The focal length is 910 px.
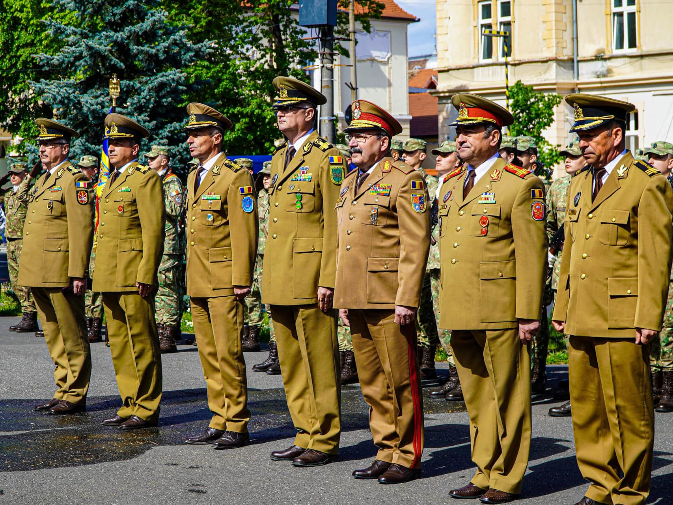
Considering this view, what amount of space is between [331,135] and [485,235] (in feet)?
27.3

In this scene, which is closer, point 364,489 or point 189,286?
point 364,489

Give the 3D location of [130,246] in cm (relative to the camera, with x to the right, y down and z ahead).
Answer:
(-165, -5, 728)

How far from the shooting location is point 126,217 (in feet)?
23.9

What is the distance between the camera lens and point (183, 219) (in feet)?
35.1

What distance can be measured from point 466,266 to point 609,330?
3.00 feet

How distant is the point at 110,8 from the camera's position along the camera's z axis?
18.4 metres

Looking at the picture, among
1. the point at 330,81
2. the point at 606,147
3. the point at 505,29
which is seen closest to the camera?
the point at 606,147

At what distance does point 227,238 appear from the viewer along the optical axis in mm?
6775

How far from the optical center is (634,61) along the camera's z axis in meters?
33.3

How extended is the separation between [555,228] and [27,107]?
36.4 m

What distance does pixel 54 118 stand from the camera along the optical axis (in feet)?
61.6

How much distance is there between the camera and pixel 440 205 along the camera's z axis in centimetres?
577

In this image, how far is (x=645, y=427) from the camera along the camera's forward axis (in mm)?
4991

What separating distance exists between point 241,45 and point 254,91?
1.68 m

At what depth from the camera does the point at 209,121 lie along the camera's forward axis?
683 centimetres

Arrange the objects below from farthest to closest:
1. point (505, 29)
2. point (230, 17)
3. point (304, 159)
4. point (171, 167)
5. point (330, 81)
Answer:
point (505, 29) → point (230, 17) → point (171, 167) → point (330, 81) → point (304, 159)

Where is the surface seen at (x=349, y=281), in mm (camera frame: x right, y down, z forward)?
(86, 187, 5897)

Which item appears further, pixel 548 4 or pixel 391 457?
pixel 548 4

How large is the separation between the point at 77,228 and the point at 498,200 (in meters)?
4.01

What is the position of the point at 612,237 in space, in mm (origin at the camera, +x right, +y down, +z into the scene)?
(1516, -81, 5042)

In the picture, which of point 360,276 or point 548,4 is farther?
point 548,4

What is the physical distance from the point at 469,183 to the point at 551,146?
21.9 meters
